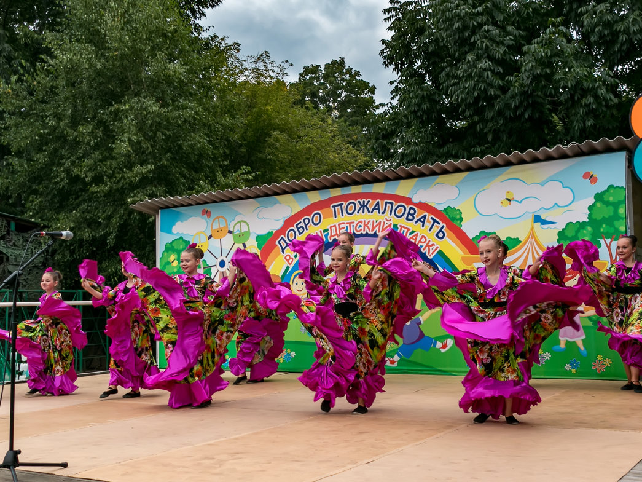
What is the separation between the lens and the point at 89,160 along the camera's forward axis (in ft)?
48.5

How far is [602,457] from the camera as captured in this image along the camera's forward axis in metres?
4.11

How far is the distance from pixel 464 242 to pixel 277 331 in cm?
263

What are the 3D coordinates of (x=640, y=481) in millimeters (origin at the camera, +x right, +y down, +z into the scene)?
(1617, 1218, 3495)

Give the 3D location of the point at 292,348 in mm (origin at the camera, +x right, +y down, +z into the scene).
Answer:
(-400, 1518, 9834)

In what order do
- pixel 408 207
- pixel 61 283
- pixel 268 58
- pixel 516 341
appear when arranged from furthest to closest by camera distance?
pixel 268 58 → pixel 61 283 → pixel 408 207 → pixel 516 341

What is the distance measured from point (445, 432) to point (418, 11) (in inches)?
467

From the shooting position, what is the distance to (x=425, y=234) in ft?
28.9

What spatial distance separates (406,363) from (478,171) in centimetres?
259

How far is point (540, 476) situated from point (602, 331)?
161 inches

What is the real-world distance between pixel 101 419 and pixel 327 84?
30.8 metres

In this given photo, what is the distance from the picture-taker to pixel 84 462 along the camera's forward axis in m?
4.55

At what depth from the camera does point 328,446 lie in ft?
15.9

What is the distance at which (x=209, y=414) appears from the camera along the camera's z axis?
6548 millimetres

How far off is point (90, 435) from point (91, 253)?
11229 mm

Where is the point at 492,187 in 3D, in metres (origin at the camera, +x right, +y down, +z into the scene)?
(2.08, -0.65, 8.40)

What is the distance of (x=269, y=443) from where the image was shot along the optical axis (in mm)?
5013

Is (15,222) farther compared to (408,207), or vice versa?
(15,222)

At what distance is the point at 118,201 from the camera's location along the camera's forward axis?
1515cm

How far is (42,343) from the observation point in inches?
330

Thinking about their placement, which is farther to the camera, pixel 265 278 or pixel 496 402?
pixel 265 278

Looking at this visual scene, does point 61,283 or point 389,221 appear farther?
point 61,283

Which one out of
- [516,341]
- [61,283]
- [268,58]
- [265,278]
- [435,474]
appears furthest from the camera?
[268,58]
